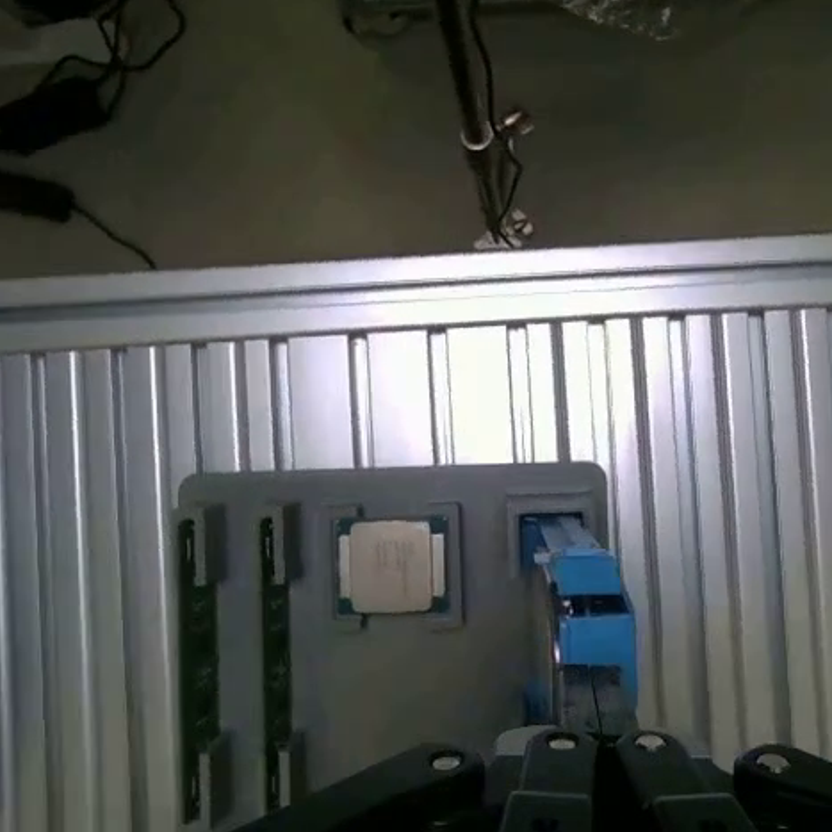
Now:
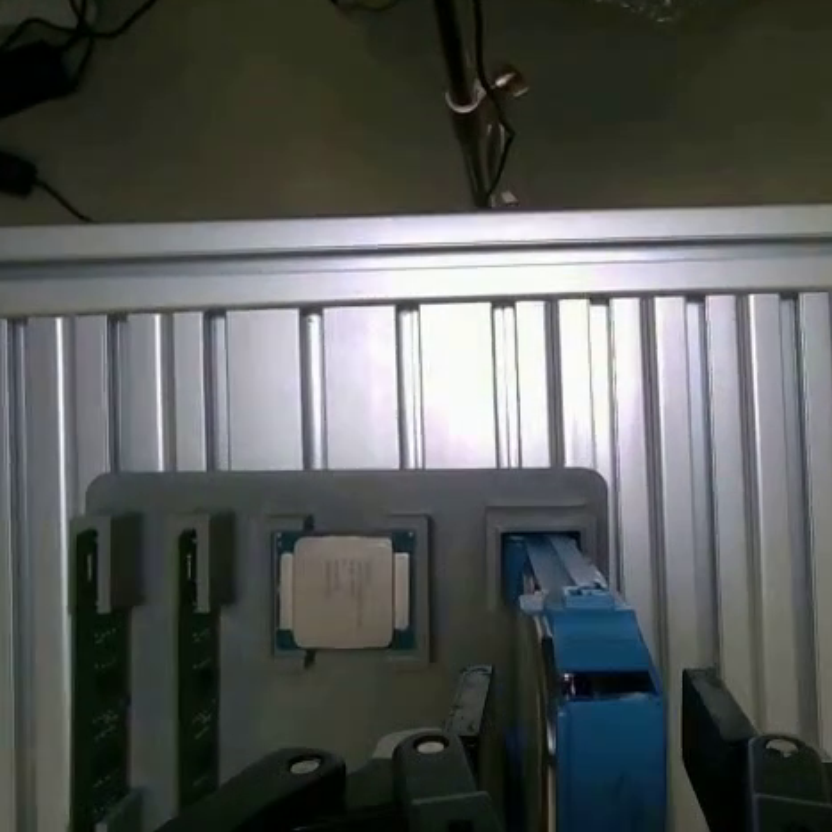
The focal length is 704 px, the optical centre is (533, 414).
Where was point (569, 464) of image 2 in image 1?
[574, 458]
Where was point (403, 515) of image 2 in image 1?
[438, 503]
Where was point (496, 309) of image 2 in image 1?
[510, 330]
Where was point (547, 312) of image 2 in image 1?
[553, 332]
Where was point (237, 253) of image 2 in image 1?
[296, 290]
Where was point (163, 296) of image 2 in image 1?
[235, 327]
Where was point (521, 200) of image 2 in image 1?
[530, 218]
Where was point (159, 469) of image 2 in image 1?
[236, 469]
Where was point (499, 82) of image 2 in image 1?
[508, 122]
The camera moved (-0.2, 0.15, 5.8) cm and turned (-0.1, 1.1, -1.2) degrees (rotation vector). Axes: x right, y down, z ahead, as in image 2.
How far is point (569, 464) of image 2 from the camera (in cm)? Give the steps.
Same point in image 1: (574, 458)
Lens distortion: small
With the camera's turn undone = (574, 458) rotated by (0.1, -1.1, 1.2) degrees = (560, 457)
Parallax in x = 560 − 569 = -9 px, too small to triangulate
Depth by eye ≈ 28.5 cm
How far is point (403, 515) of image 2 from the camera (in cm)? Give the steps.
Same point in image 1: (438, 503)
Lens distortion: small
With the camera's turn undone = (438, 503) rotated by (0.1, -1.1, 1.2) degrees = (422, 500)
Parallax in x = 422 − 403 = 19 px
Pixels from centre = 422 − 533 = -111 px
Depth = (focal length × move right − pixels from centre × move ahead) / parallax = (704 × (-0.2) − (-111) × 5.8) / 19 = (-140.8 − (-643.8)) / 19 = 503 / 19 = 26.5 cm
